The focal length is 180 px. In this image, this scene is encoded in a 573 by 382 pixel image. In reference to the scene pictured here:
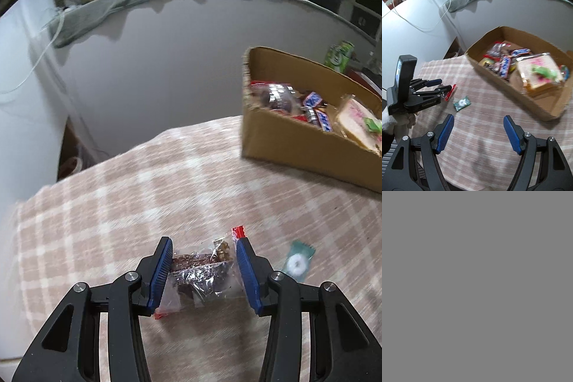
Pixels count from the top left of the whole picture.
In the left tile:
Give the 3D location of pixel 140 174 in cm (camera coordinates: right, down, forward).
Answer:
(-4.9, -1.6, 17.1)

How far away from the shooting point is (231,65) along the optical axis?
0.510m

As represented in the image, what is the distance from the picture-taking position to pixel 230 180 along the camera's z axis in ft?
0.532

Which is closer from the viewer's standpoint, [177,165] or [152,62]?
[177,165]

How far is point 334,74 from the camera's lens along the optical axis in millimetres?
165

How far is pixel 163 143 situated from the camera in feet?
0.601

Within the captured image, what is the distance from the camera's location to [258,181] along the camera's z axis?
0.524 feet

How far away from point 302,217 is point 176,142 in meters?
0.145

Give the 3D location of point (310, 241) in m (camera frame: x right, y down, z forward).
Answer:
(0.106, 0.045, 0.130)

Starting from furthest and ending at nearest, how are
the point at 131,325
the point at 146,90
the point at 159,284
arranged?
the point at 146,90 → the point at 159,284 → the point at 131,325

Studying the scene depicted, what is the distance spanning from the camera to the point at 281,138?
12.9cm

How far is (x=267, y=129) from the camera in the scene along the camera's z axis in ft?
0.412

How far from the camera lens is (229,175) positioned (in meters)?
0.164

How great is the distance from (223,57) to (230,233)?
593 millimetres

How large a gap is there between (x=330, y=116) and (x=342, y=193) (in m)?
0.131

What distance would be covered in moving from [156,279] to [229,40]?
641 mm

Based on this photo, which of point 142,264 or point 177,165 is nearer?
point 142,264
